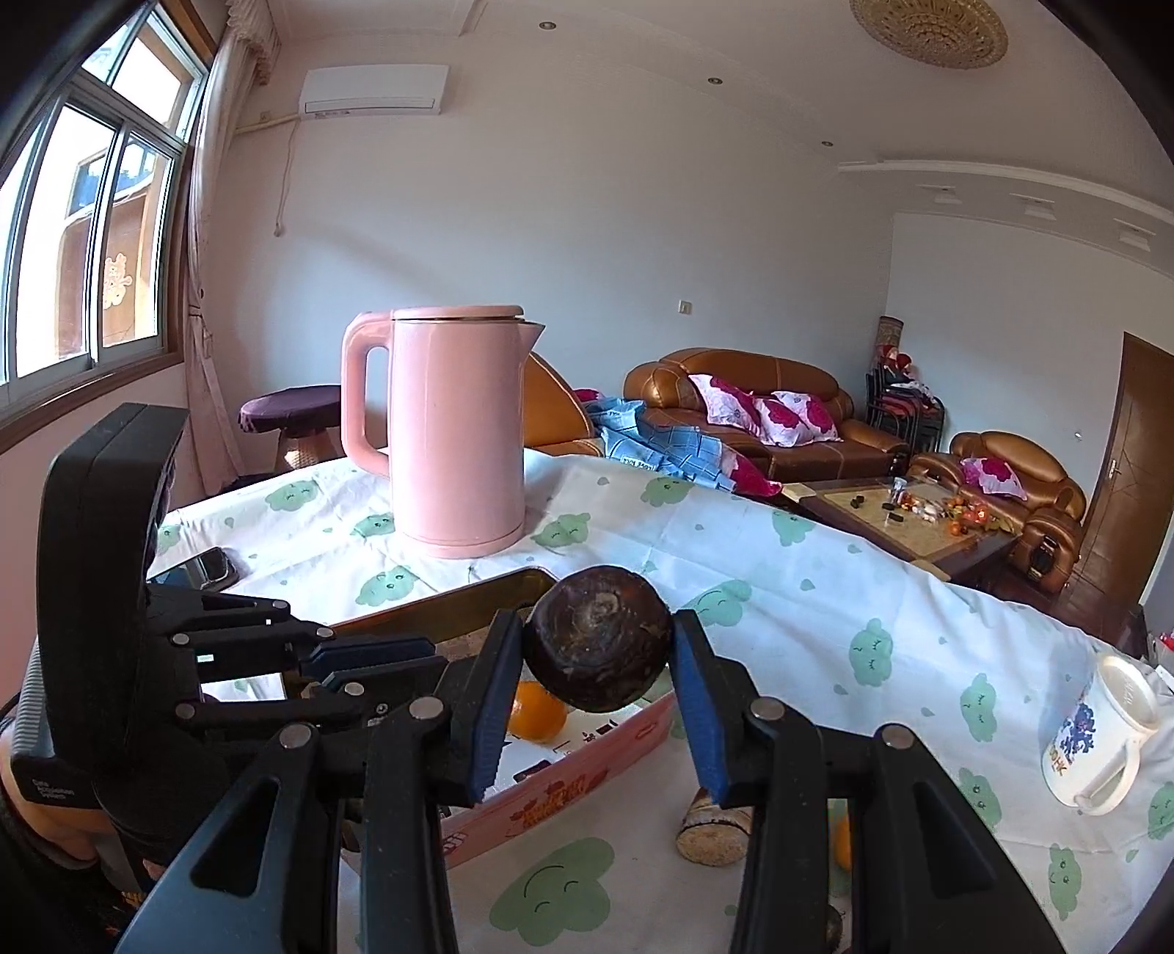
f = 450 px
Does the dark round fruit at (x=596, y=641) fit in 2.6 centimetres of space side to side? Return a boolean.
False

Which is farther from the spot the photo was taken from, the dark round fruit at (x=596, y=641) or the small orange at (x=536, y=717)?
The small orange.

How distant is the dark round fruit at (x=596, y=641) from the small orange at (x=536, y=717)?
14.6 centimetres.

